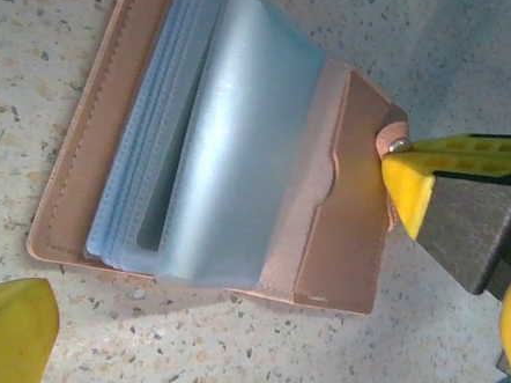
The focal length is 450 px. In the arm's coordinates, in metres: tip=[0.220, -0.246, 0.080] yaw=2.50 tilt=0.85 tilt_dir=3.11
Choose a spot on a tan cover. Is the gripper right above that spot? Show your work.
Tan cover: pixel (323, 264)
Going straight down, the gripper lands at: (155, 253)
Gap right in the image ≈ 0.083 m
Gap up in the image ≈ -0.021 m
Image right, in the arm's axes = (cos(yaw), sin(yaw)) = (cos(2.50), sin(2.50)) = (-0.801, 0.598)
Image up, in the arm's axes = (-sin(yaw), cos(yaw)) = (-0.598, -0.801)
Move = gap right * image right + gap up * image up = 0.083 * (-0.801, 0.598) + (-0.021) * (-0.598, -0.801) = (-0.054, 0.066) m
Target = tip + move = (0.220, -0.246) + (-0.054, 0.066) = (0.166, -0.180) m
Length of the move = sqrt((-0.054)^2 + 0.066^2) = 0.085 m
Lined up (within 0.02 m)? 0.085 >= 0.02, so no
